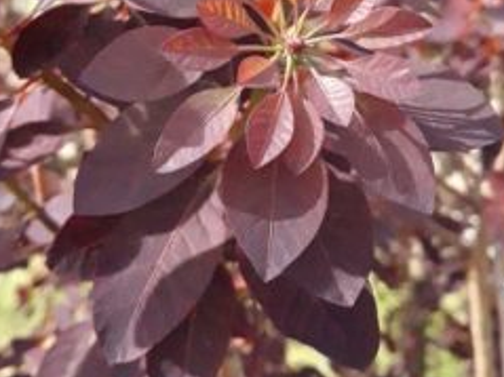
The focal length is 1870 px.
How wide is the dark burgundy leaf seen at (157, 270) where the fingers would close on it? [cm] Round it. about 5 cm
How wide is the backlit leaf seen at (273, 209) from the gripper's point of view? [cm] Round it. about 4 cm
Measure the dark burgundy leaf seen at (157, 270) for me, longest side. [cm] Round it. about 8 cm
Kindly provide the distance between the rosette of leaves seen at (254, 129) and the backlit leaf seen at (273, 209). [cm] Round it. about 4 cm
